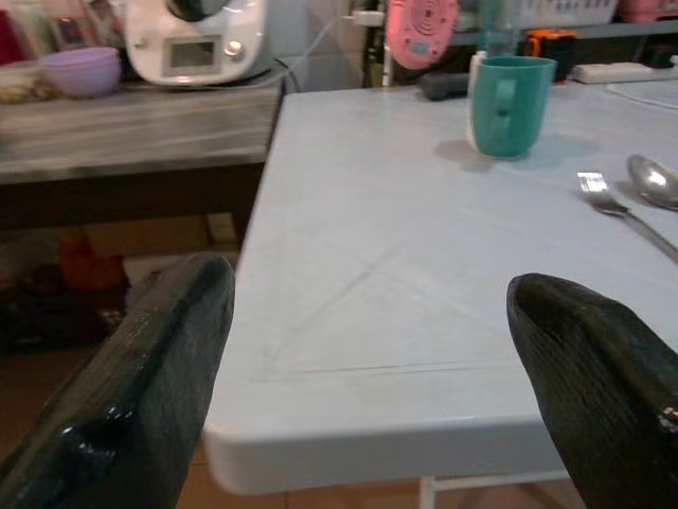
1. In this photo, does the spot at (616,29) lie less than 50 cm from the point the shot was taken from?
no
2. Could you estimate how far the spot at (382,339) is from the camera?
around 23.1 cm
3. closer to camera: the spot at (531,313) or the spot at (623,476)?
the spot at (623,476)
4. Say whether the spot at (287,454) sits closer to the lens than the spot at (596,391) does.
no
